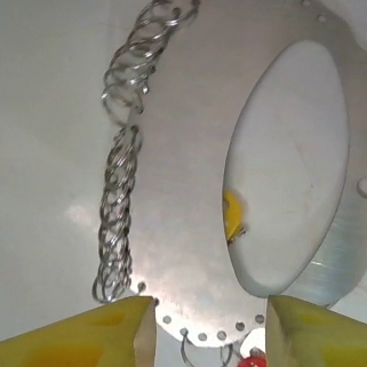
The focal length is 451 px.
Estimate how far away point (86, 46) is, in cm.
22.6
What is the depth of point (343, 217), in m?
0.194
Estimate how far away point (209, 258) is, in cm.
21.2
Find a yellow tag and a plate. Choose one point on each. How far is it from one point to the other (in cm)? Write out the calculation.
Yellow tag: pixel (232, 213), depth ≈ 20.6 cm
Plate: pixel (184, 181), depth ≈ 21.4 cm
Difference across the image ≈ 2.7 cm
Depth difference = 21.4 − 20.6 = 0.8 cm
Distance = √(difference across the image² + depth difference²) = √(2.7² + 0.8²) = 2.8 cm
